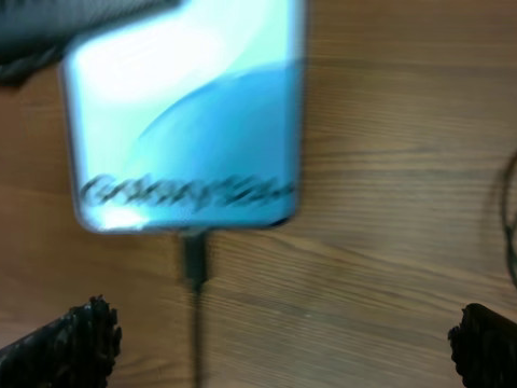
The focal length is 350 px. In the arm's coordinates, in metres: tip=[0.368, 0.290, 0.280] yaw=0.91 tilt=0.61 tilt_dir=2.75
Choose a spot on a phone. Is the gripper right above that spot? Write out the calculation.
Phone: pixel (183, 81)
Where the gripper would land: (340, 266)
Offset right in the picture ≈ -0.035 m
Offset up in the picture ≈ 0.071 m
Picture right, in the arm's axes = (cos(yaw), sin(yaw)) = (cos(0.91), sin(0.91)) = (0.614, 0.790)
Picture up, in the arm's axes = (-sin(yaw), cos(yaw)) = (-0.790, 0.614)
Move = offset right * picture right + offset up * picture up = -0.035 * (0.614, 0.790) + 0.071 * (-0.790, 0.614) = (-0.078, 0.016) m
Goal = tip + move = (0.368, 0.290) + (-0.078, 0.016) = (0.290, 0.306) m
Distance to move = sqrt((-0.078)^2 + 0.016^2) = 0.080 m
Lined up (within 0.02 m)? 0.080 >= 0.02, so no
